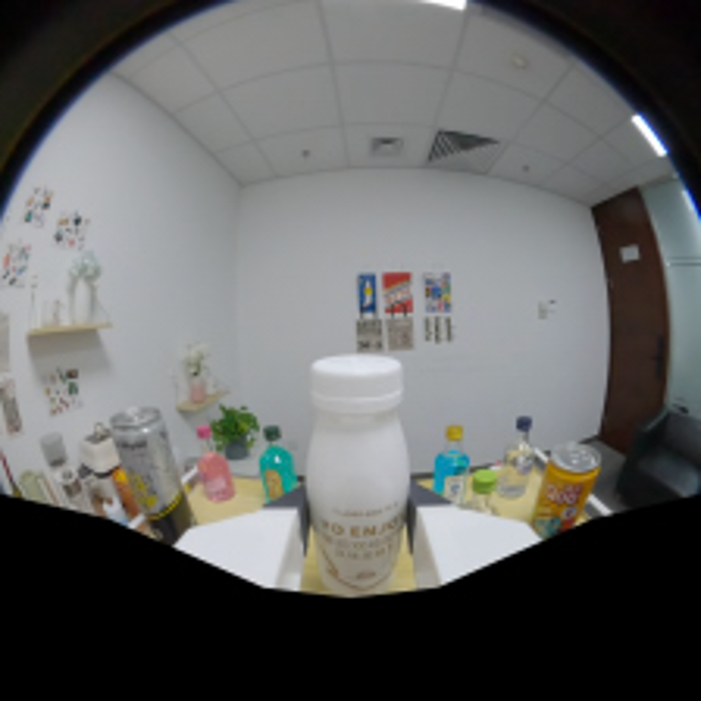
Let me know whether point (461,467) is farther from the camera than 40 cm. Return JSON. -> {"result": false}
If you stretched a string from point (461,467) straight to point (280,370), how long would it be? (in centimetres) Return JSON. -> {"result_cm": 191.1}
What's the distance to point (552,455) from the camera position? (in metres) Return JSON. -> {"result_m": 0.169}
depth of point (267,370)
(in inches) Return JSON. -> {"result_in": 80.7}
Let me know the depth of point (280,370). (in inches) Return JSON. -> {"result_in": 80.5}
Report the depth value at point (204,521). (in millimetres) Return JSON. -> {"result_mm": 233}
